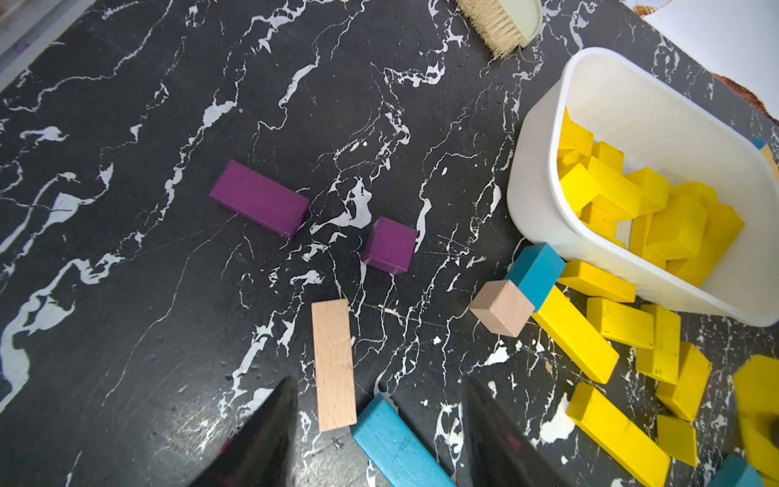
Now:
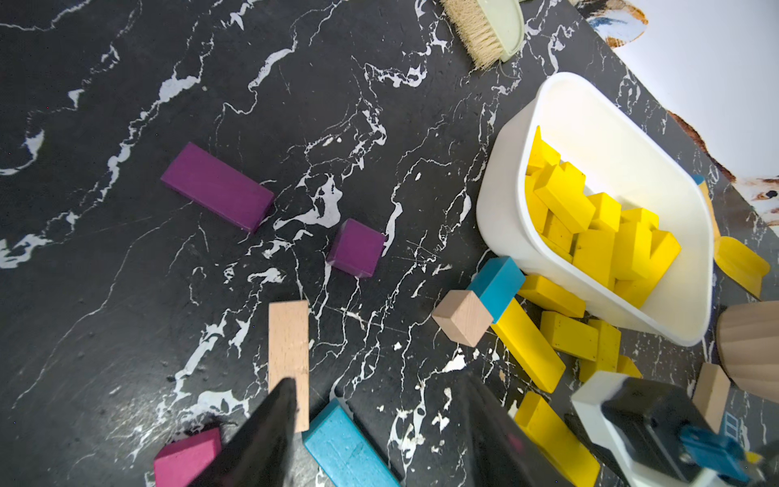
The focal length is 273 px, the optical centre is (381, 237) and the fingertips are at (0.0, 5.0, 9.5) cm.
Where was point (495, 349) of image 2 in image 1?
[539, 339]
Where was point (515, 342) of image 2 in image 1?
[560, 332]
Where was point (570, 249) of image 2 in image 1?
[614, 231]
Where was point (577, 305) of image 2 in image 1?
[626, 289]
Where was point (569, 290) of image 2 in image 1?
[617, 274]
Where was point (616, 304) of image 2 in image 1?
[672, 285]
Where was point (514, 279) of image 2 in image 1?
[553, 266]
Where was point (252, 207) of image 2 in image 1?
[290, 215]
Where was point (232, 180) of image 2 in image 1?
[271, 191]
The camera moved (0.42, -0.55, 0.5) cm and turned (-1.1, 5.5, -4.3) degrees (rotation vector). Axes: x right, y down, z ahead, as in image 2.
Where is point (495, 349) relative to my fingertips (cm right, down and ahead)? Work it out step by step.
In image 1: (539, 339)
Lens distortion: small, but non-square pixels can throw off triangulation
Estimated depth ≈ 24.3 cm
Right of the camera ≈ 10.2 cm
Down from the camera ≈ 9.3 cm
From the fingertips = (right, down, depth) - fingertips = (10.2, 9.3, 24.3) - (0.0, 5.0, 9.5) = (10.2, 4.3, 14.8) cm
Between the fingers? no
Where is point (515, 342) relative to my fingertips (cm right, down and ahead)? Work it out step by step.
In image 1: (560, 332)
Lens distortion: small
Corrected for the turn = (560, 332) rotated by (1.1, -5.5, 4.3) degrees = (517, 333)
Shift in y = 333 - 342 = -9 px, too small to triangulate
Estimated depth ≈ 23.4 cm
Right of the camera ≈ 11.5 cm
Down from the camera ≈ 8.4 cm
From the fingertips = (right, down, depth) - fingertips = (11.5, 8.4, 23.4) - (0.0, 5.0, 9.5) = (11.5, 3.4, 13.9) cm
Between the fingers? no
